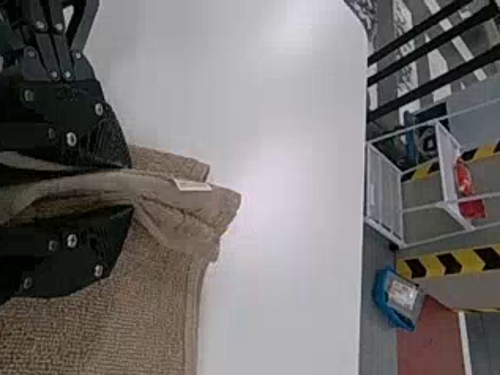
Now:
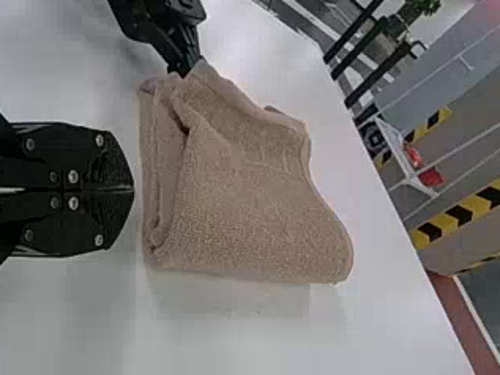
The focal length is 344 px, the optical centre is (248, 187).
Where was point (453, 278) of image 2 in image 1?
[458, 314]
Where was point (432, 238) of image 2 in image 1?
[449, 271]
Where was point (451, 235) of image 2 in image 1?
[471, 275]
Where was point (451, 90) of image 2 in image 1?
out of view
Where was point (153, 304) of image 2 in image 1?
out of view
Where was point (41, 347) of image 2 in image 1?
out of view
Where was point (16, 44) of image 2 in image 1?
out of view
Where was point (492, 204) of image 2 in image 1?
out of view
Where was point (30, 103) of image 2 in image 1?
out of view
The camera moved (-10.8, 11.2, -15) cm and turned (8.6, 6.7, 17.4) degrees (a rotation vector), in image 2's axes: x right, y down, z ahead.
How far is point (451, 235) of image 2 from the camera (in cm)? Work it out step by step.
Same point in image 1: (471, 275)
Lens distortion: small
Corrected for the turn = (471, 275) rotated by (-8.6, -6.7, -17.4) degrees = (447, 259)
Parallax in y = 259 - 235 = 24 px
Pixels from centre = 259 - 187 = 72 px
Depth = (focal length · move down - pixels from centre · move ahead) / parallax = (344 · 11.2 - 72 · (-15)) / 24 = (3852.8 - (-1080)) / 24 = 4932.8 / 24 = 205.5 cm
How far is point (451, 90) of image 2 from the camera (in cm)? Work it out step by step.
Same point in image 1: out of view, so can't triangulate
Estimated depth ≈ 217.2 cm
